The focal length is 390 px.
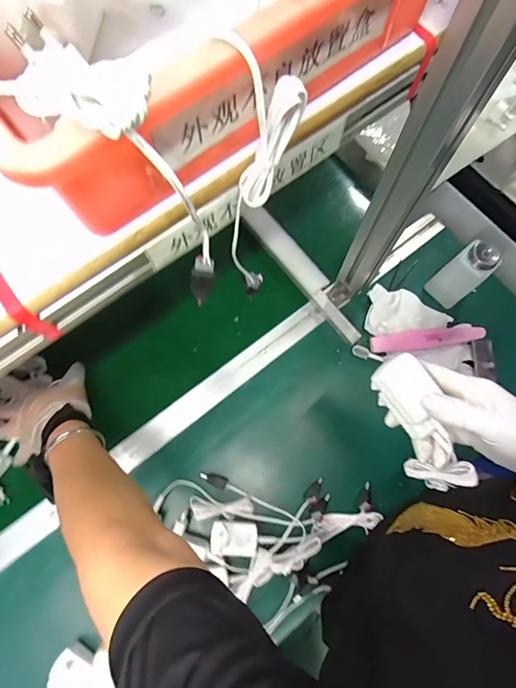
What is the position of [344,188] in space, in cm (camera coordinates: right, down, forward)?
(16.7, -30.1, 75.7)

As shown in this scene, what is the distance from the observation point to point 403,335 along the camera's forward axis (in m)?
0.604

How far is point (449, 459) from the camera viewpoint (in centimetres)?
38.4

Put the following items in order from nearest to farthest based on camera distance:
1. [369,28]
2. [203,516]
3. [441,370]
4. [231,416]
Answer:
[369,28]
[441,370]
[203,516]
[231,416]

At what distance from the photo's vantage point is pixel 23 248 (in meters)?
0.220

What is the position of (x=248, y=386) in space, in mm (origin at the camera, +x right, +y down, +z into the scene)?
(-14, 65, 601)

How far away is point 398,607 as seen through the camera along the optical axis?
514 mm

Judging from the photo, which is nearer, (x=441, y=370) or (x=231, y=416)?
(x=441, y=370)

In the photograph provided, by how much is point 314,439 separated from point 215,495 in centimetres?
16.4

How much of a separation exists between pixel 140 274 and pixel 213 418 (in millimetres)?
377

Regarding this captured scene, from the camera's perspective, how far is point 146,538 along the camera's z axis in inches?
11.85

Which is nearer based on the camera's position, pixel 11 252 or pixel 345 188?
pixel 11 252

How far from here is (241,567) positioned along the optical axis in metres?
0.519

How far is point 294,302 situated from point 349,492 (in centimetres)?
30.2

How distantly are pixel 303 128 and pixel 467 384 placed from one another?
0.265 metres

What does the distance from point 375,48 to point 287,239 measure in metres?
0.398

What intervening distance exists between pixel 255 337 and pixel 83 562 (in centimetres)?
41.1

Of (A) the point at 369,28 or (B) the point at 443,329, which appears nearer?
(A) the point at 369,28

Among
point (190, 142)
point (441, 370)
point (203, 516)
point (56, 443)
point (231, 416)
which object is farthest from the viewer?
point (231, 416)

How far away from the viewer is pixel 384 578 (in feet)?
1.740

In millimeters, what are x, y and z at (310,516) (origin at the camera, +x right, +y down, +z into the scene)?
(73, 239, 542)

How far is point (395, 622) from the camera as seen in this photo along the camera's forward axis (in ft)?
1.664

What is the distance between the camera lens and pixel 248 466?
1.889 feet
